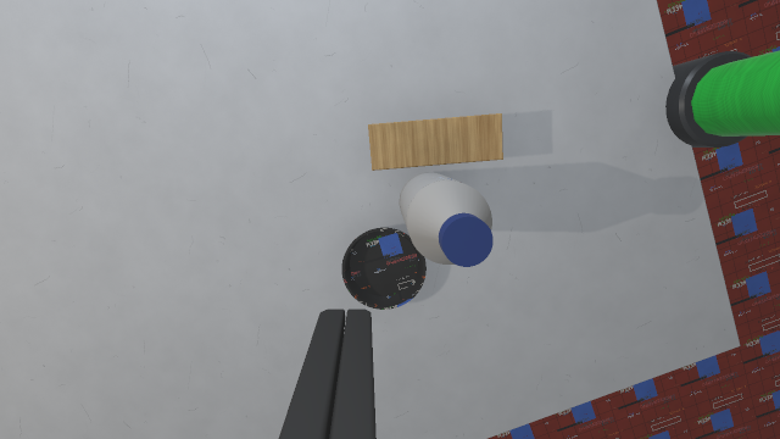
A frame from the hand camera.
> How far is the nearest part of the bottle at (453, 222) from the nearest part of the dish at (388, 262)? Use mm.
7
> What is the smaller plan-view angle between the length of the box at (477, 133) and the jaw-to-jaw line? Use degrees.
5
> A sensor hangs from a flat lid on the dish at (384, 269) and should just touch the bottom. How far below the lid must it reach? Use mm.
19
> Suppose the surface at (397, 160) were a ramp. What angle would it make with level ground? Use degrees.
0
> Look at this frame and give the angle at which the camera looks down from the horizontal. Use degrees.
80
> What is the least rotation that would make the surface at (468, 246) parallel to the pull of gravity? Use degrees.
90
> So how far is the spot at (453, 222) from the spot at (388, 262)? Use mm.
192
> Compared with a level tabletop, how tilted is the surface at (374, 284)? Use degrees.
0
